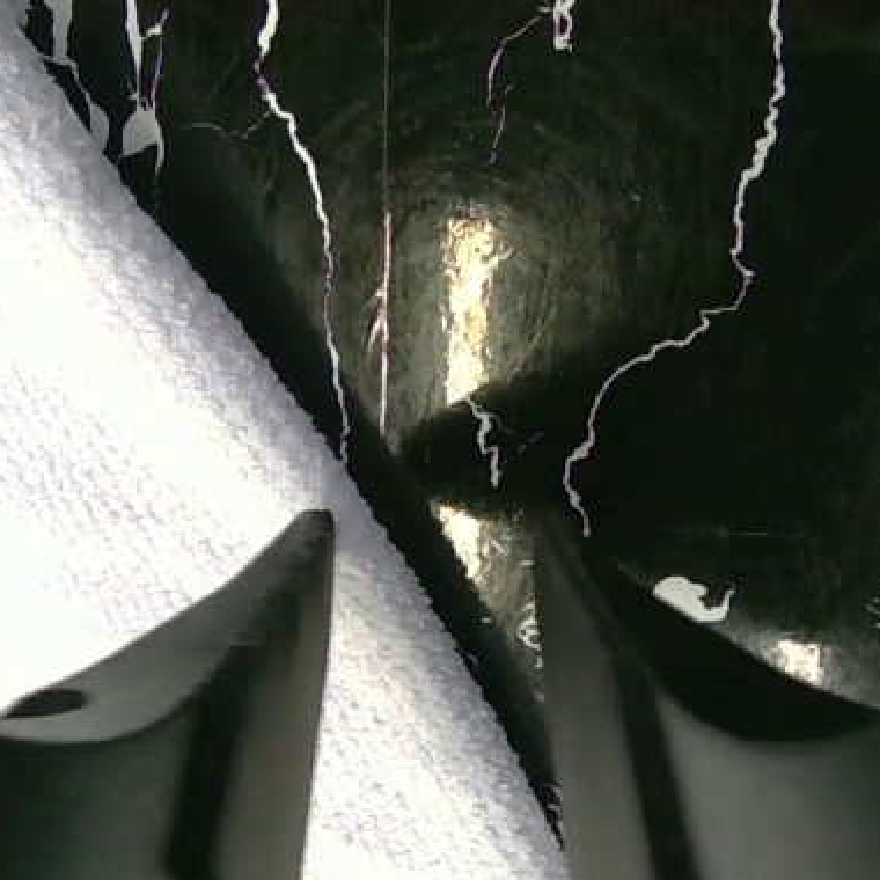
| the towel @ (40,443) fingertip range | 0.09m. |
